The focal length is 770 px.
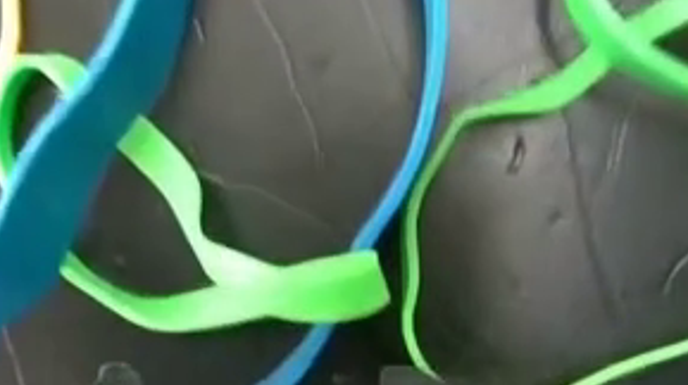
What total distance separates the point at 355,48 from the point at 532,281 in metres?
0.043

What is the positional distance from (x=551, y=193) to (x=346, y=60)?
0.035m

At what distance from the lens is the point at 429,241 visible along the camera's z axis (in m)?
0.119

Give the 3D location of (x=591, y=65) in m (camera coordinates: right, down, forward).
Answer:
(0.032, -0.017, 0.113)

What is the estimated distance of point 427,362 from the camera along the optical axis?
119 mm

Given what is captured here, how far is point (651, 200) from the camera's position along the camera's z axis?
118 mm

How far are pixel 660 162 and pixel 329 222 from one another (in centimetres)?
4.7

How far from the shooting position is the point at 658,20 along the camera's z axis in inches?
4.34

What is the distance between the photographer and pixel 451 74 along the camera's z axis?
0.119 meters

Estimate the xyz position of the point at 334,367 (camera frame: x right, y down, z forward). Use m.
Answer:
(-0.002, 0.027, 0.120)

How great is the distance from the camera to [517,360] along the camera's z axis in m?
0.119

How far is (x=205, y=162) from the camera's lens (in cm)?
12.0

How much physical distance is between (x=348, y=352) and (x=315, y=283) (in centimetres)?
2.0

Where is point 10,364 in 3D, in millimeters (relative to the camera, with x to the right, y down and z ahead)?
(-56, 29, 121)

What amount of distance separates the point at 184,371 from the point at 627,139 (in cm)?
7.4

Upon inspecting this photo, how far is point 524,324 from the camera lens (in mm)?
119

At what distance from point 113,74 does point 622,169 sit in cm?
7.3

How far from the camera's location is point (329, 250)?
120 mm
